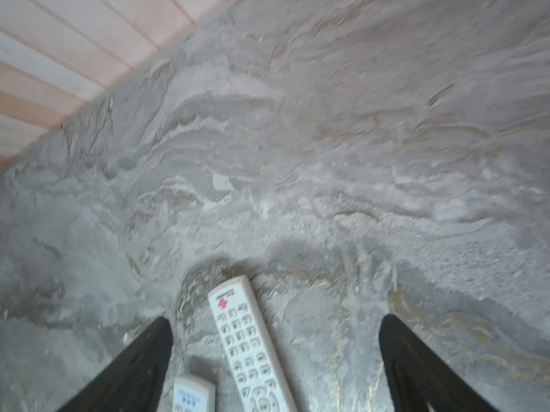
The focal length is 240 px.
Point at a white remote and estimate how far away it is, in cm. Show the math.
Pixel: (257, 372)
Edge pixels: (227, 358), (271, 342)
Apparent span = √((271 − 227)² + (358 − 342)²) = 47 px
Physical span ≈ 5.0 cm
Depth = focal length × physical span ÷ apparent span = 240 × 5.0 ÷ 47 = 25.5 cm
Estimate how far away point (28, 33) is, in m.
0.352
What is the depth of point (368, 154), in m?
0.230
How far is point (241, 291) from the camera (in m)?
0.249
